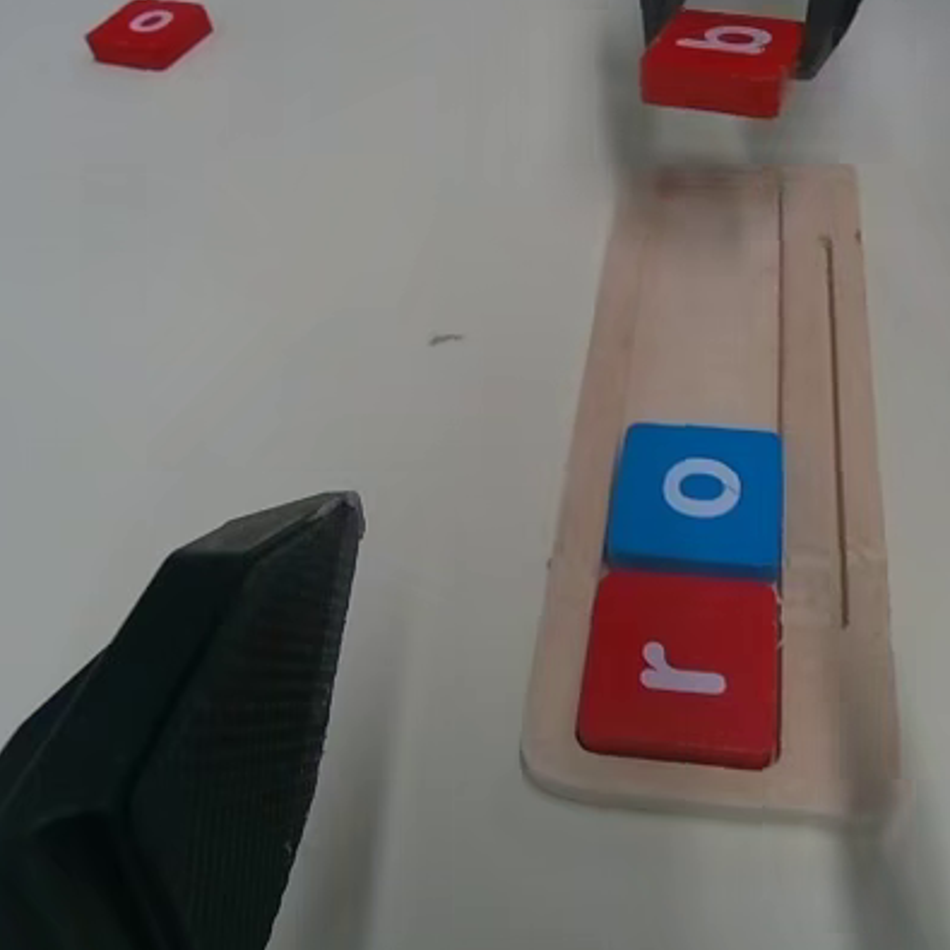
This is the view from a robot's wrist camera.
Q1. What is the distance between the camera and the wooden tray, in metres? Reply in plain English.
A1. Somewhere near 0.209 m.

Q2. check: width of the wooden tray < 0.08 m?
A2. yes

